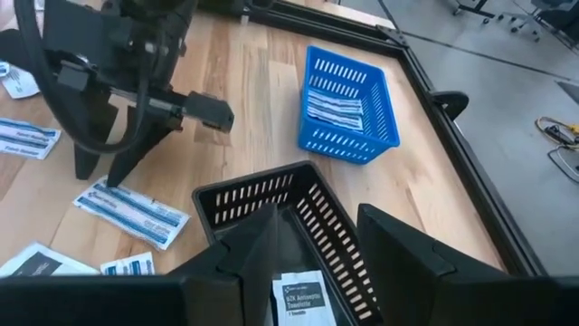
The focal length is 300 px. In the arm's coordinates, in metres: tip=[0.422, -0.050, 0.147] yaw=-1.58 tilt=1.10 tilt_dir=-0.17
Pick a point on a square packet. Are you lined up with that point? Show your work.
Square packet: pixel (303, 299)
Spot straight below the gripper: (242, 318)
Error right in the image ≈ 0.047 m
Error up in the image ≈ 0.015 m
Image right, in the arm's axes = (cos(yaw), sin(yaw)) = (cos(-1.58), sin(-1.58)) = (-0.009, -1.000)
Image up, in the arm's axes = (-sin(yaw), cos(yaw)) = (1.000, -0.009)
Move = error right × image right + error up × image up = 0.047 × (-0.009, -1.000) + 0.015 × (1.000, -0.009) = (0.015, -0.047) m
New position = tip + move = (0.422, -0.050) + (0.015, -0.047) = (0.437, -0.097) m
Length of the move = √(0.015² + (-0.047)²) = 0.049 m
Lined up (within 0.02 m)? 0.049 ≥ 0.02, so no
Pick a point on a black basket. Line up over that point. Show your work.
Black basket: pixel (330, 230)
Spot straight below the gripper: (242, 318)
Error right in the image ≈ 0.064 m
Error up in the image ≈ 0.068 m
Image right, in the arm's axes = (cos(yaw), sin(yaw)) = (cos(-1.58), sin(-1.58)) = (-0.009, -1.000)
Image up, in the arm's axes = (-sin(yaw), cos(yaw)) = (1.000, -0.009)
Move = error right × image right + error up × image up = 0.064 × (-0.009, -1.000) + 0.068 × (1.000, -0.009) = (0.067, -0.065) m
New position = tip + move = (0.422, -0.050) + (0.067, -0.065) = (0.489, -0.115) m
Length of the move = √(0.067² + (-0.065)²) = 0.093 m
Lined up already (within 0.02 m)? 0.093 ≥ 0.02, so no
